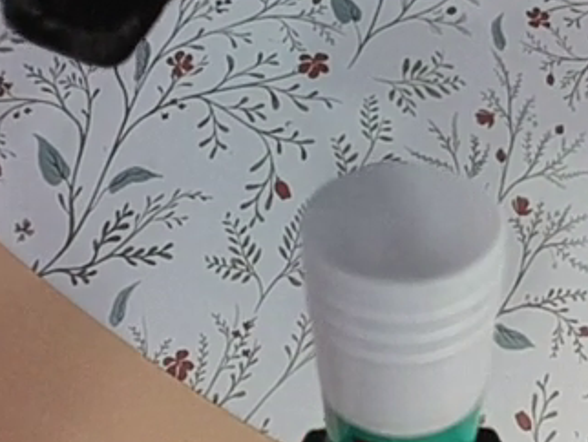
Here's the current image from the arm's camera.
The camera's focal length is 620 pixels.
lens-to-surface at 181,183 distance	12 inches
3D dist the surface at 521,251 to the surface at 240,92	7 inches
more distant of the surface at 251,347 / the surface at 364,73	the surface at 364,73
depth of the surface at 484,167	13 inches
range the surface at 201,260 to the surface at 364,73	6 inches
